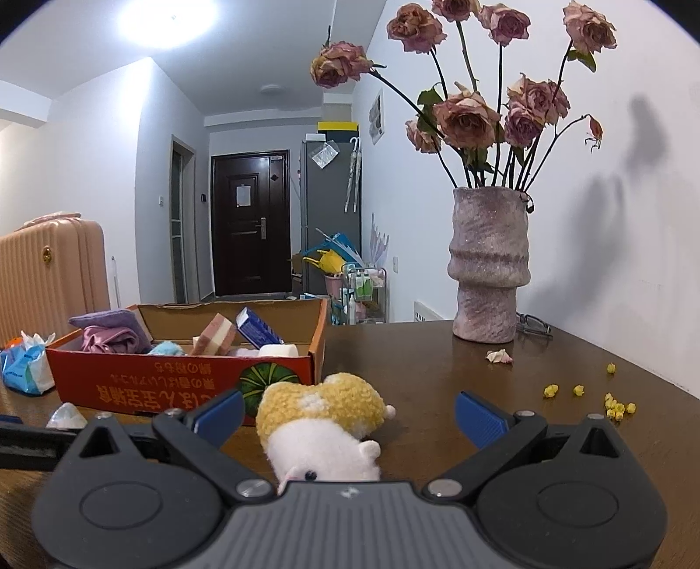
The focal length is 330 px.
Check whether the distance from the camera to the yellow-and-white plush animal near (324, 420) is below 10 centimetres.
Nope.
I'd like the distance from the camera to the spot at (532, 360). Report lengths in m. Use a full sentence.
Looking through the camera, the spot at (532, 360) is about 0.400 metres away.
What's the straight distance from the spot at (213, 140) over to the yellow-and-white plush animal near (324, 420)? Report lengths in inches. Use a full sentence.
The Euclidean distance from the spot at (213, 140) to the yellow-and-white plush animal near (324, 420) measures 194.7 inches.
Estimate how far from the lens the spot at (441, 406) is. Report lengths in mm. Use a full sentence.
The spot at (441, 406) lies at roughly 307 millimetres from the camera.
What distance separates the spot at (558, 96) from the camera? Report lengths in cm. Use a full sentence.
From the lens, the spot at (558, 96) is about 31.3 centimetres away.
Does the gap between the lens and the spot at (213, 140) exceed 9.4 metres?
Nope.
